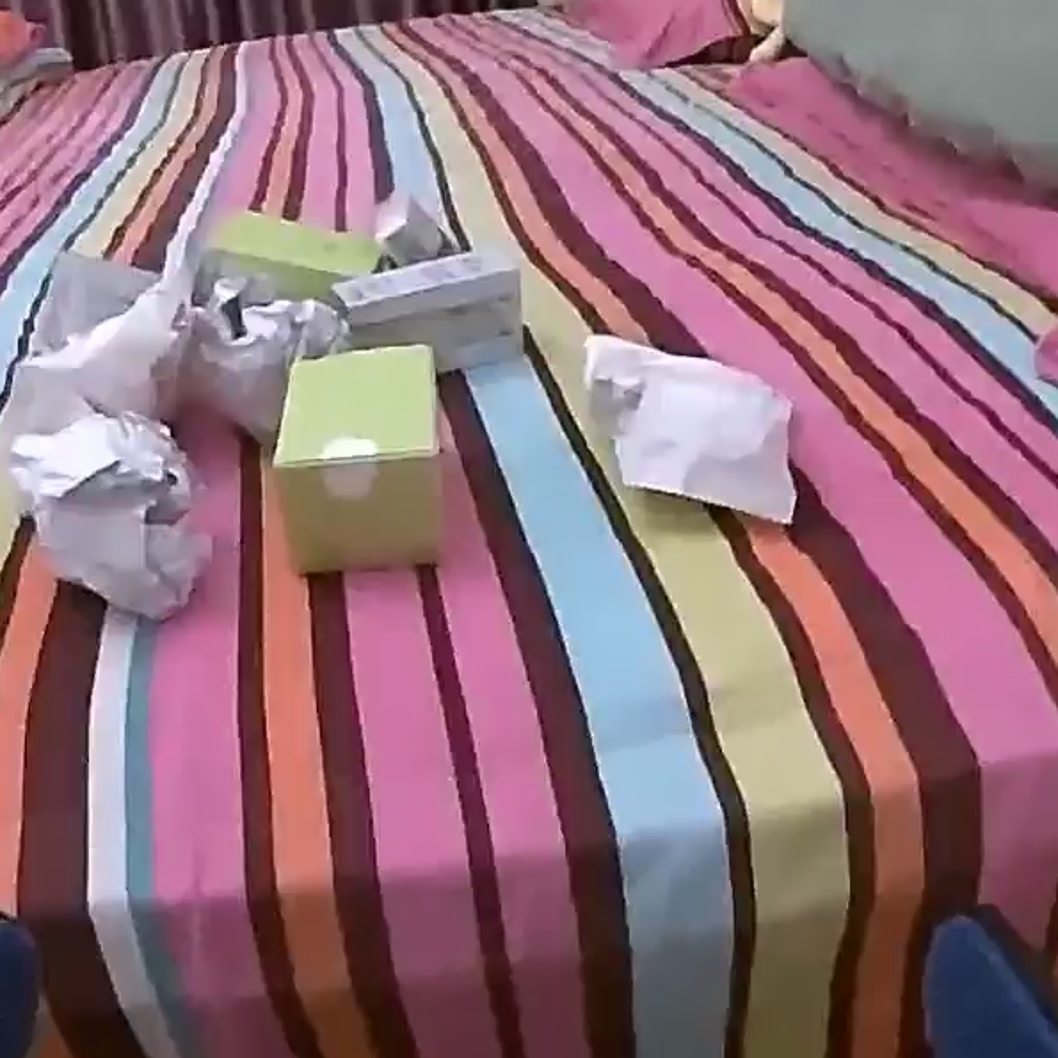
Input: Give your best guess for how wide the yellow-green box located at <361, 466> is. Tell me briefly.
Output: Approximately 2.3 inches.
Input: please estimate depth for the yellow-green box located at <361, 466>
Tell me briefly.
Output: The yellow-green box located at <361, 466> sits about 14.2 inches away.
